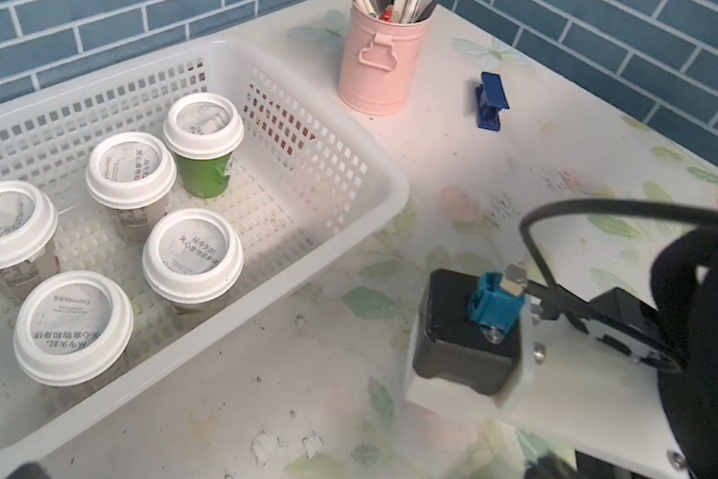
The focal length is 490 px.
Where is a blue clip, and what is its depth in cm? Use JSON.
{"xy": [489, 100], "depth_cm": 60.6}
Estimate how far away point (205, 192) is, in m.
0.485
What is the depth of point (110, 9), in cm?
61.3
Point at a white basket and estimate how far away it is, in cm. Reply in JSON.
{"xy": [286, 273], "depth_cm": 33.0}
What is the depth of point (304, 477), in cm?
34.3
